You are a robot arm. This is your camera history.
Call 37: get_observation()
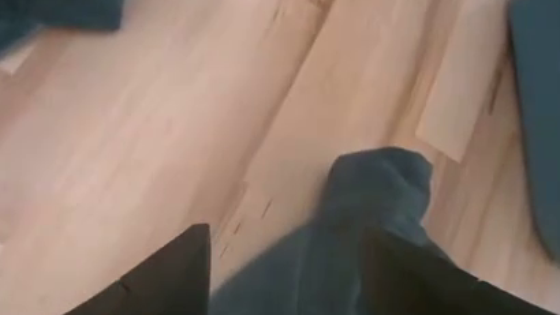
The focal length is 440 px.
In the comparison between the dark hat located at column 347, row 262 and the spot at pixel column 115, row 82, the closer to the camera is the dark hat located at column 347, row 262.
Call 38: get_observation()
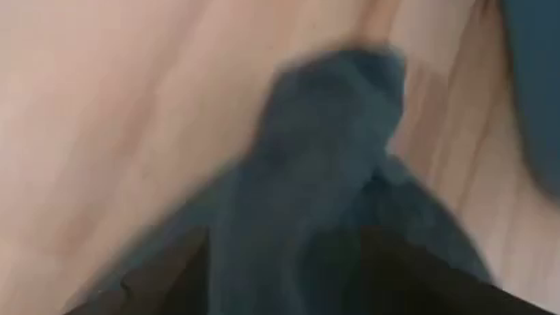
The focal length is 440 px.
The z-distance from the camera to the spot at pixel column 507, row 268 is 24.5 centimetres.
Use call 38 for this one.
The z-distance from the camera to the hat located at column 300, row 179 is 14.8 centimetres.
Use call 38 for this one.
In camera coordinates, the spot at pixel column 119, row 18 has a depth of 19.4 centimetres.
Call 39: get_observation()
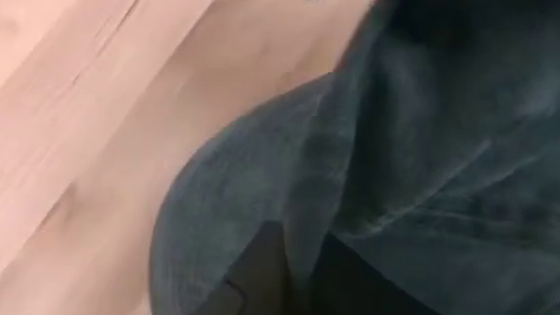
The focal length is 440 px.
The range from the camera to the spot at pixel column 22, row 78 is 17.9 centimetres.
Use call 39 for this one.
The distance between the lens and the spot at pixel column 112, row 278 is 17.5 centimetres.
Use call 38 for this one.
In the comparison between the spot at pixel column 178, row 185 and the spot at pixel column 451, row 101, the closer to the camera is the spot at pixel column 178, row 185.
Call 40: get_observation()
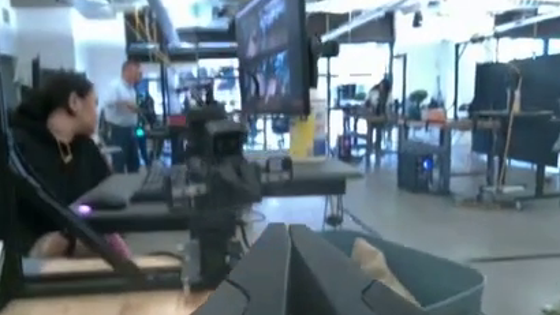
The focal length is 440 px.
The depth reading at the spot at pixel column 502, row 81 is 451.7 centimetres.
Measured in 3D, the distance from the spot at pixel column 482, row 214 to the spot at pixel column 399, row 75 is 204.2 centimetres.
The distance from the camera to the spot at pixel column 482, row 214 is 391.2 centimetres.
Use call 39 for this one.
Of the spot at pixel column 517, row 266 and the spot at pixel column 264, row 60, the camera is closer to the spot at pixel column 517, row 266.
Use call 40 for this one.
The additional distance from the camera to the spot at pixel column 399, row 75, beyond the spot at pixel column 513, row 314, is 302.3 centimetres.
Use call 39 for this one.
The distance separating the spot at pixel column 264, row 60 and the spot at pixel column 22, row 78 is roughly 10.4 centimetres.
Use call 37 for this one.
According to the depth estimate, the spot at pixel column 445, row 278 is 7.8 centimetres from the camera.
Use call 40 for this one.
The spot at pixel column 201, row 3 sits 501.0 centimetres from the camera.
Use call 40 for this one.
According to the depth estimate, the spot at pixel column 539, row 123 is 442.1 centimetres from the camera.
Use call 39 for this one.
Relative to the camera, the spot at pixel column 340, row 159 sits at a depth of 10.0 centimetres.
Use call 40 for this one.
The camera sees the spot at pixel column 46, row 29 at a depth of 457.5 centimetres.
